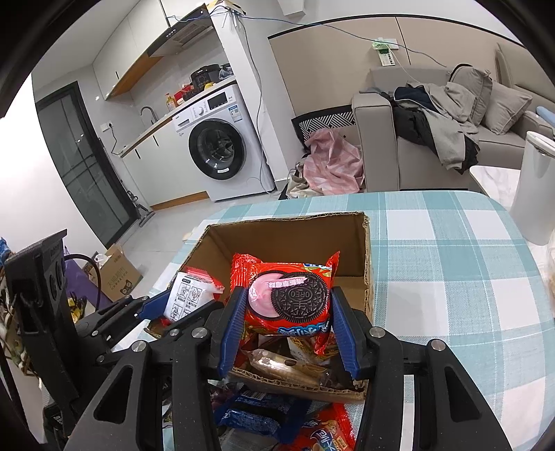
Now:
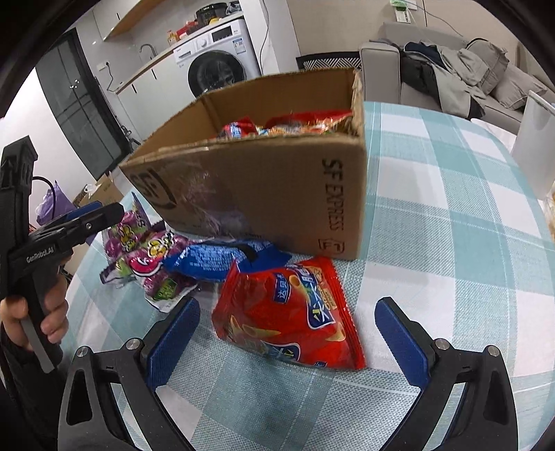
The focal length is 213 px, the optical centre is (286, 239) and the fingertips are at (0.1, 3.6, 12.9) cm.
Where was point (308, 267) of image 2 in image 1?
[325, 427]
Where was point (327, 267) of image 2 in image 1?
[341, 413]
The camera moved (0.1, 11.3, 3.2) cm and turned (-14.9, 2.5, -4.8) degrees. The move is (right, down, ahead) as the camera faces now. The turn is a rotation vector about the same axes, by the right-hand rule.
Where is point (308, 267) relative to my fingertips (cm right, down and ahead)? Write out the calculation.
In image 1: (325, 427)
Lens distortion: too large to triangulate
Depth by eye ≈ 14.7 cm
Right of the camera = (x - centre x) · depth / focal length = (308 - 286) · 14.7 / 213 = 1.5 cm
Down from the camera = (y - centre y) · depth / focal length = (267 - 239) · 14.7 / 213 = 1.9 cm
Offset = (right, down, depth) - fingertips = (1.5, 1.9, 14.7) - (0.1, 3.6, 12.9) = (1.4, -1.7, 1.8) cm
Between the fingers? no
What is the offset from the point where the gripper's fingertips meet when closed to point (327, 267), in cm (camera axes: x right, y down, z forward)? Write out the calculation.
In image 1: (341, 413)
Lens distortion: too large to triangulate
Depth by eye ≈ 17.3 cm
Right of the camera = (x - centre x) · depth / focal length = (327 - 286) · 17.3 / 213 = 3.3 cm
Down from the camera = (y - centre y) · depth / focal length = (267 - 239) · 17.3 / 213 = 2.3 cm
Offset = (right, down, depth) - fingertips = (3.3, 2.3, 17.3) - (0.1, 3.6, 12.9) = (3.2, -1.3, 4.4) cm
Between the fingers? no
